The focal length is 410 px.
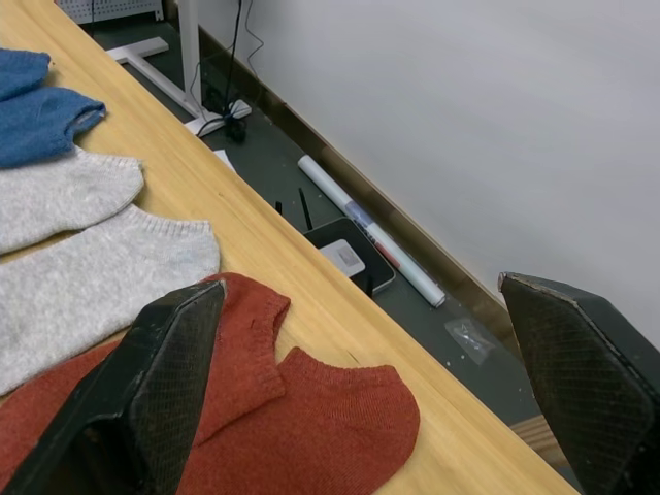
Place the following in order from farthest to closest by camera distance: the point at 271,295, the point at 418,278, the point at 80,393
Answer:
the point at 418,278 > the point at 271,295 > the point at 80,393

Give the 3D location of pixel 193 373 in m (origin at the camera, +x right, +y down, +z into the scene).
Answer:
(-0.027, 0.026, 0.080)

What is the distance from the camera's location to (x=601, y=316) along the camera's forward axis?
70 mm

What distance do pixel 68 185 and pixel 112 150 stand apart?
0.052 m

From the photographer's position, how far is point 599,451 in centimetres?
6.7

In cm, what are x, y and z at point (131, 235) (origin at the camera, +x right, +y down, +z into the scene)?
(-14.0, -0.5, 28.3)

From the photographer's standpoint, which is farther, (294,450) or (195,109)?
(195,109)

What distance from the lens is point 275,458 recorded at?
0.693ft

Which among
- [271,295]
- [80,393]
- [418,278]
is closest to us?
[80,393]

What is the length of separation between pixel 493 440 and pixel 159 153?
33.5 centimetres

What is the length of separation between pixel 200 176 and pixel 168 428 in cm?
29.4

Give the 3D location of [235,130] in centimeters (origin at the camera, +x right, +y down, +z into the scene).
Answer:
(-28.5, -34.4, 122.3)

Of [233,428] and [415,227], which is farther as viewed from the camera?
[415,227]

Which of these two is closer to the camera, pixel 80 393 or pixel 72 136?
pixel 80 393

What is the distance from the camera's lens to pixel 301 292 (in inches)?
11.44

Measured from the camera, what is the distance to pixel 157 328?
71 millimetres

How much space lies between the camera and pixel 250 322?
26.0 centimetres

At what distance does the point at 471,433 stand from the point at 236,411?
150mm

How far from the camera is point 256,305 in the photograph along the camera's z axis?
267mm

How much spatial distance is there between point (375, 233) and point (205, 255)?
0.867 meters

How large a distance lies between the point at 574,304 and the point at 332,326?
0.215 metres

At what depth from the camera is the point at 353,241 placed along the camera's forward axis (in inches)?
42.56

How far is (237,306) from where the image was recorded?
265 millimetres
